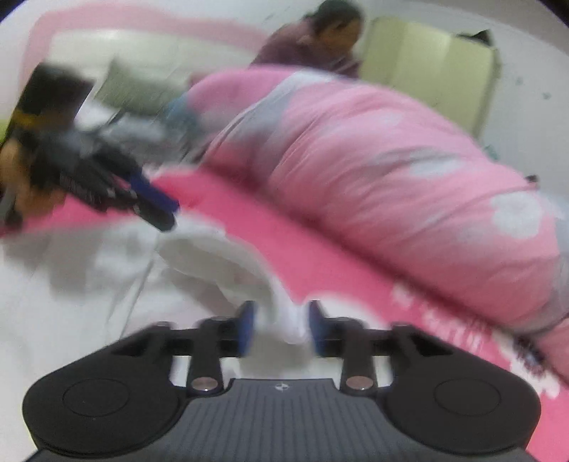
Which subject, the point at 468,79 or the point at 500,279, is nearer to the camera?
the point at 500,279

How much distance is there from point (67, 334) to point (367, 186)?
15.15 inches

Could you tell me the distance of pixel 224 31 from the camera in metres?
0.999

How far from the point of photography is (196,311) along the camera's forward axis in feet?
0.795

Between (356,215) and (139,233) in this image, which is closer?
(139,233)

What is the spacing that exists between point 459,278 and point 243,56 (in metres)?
1.387

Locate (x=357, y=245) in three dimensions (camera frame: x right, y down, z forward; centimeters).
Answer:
(11.3, 0.2, 39.2)

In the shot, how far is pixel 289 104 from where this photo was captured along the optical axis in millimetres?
410

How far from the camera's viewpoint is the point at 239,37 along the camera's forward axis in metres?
1.058

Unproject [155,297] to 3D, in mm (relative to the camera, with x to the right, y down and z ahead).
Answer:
(-123, 52, 233)

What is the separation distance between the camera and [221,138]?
500 mm

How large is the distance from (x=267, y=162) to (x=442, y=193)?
0.293 meters

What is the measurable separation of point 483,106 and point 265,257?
195.4 centimetres

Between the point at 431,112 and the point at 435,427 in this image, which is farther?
the point at 431,112

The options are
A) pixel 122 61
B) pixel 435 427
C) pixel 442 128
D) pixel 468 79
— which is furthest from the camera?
pixel 468 79

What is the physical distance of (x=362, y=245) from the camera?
1.267 ft

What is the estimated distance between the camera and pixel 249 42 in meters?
1.108

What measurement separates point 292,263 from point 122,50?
116.2cm

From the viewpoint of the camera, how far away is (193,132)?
55.9 cm

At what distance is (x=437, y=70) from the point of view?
130.5cm

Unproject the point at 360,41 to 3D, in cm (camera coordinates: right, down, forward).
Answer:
(60.9, -159.3, 157.7)

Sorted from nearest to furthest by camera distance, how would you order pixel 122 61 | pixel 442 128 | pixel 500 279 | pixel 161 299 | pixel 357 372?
pixel 357 372
pixel 161 299
pixel 500 279
pixel 442 128
pixel 122 61

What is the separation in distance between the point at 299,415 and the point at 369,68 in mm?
2145
